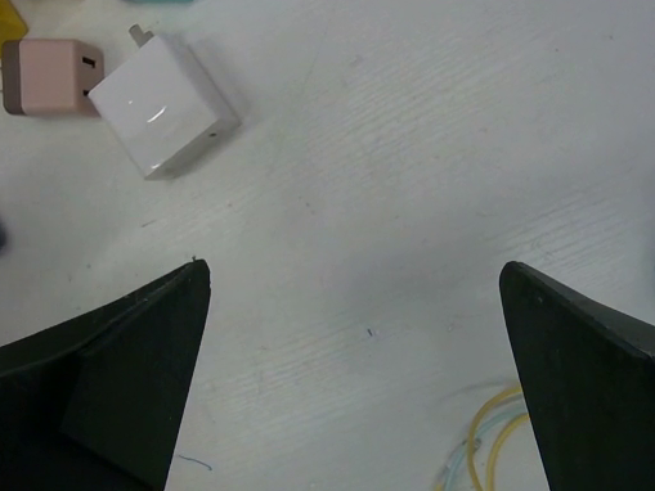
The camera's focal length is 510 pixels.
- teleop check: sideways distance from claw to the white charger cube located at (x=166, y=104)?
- Left 9.6cm.
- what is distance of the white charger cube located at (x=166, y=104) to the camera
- 25.5cm.
